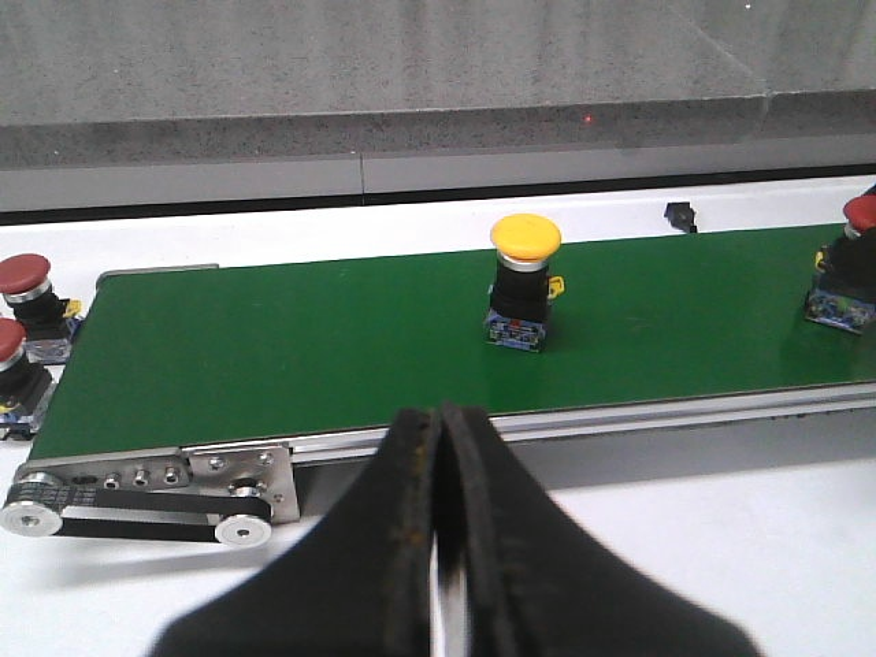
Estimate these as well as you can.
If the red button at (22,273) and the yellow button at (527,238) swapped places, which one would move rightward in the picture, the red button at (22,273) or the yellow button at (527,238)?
The red button.
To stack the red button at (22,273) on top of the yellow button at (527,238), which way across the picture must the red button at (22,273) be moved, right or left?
Right.
